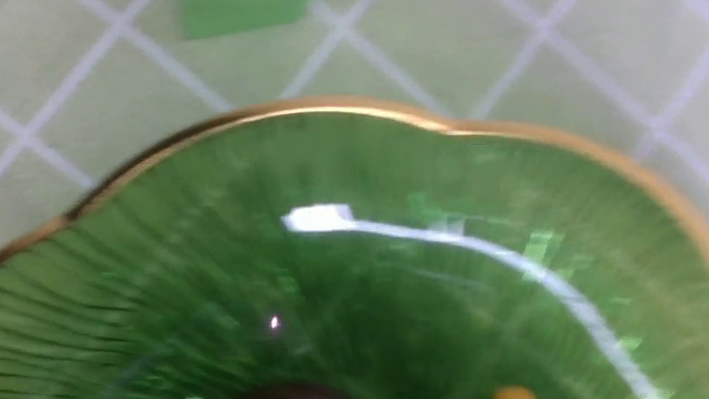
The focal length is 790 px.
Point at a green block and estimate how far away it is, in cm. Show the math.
Pixel: (230, 5)
Opposite edges: (180, 8), (305, 8)
Span in pixels = 305 - 180 = 125 px
True span ≈ 3.5 cm
Depth = focal length × true span / span in pixels = 790 × 3.5 / 125 = 22.1 cm
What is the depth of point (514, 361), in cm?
23.3
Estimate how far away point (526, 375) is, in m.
0.23
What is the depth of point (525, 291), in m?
0.22
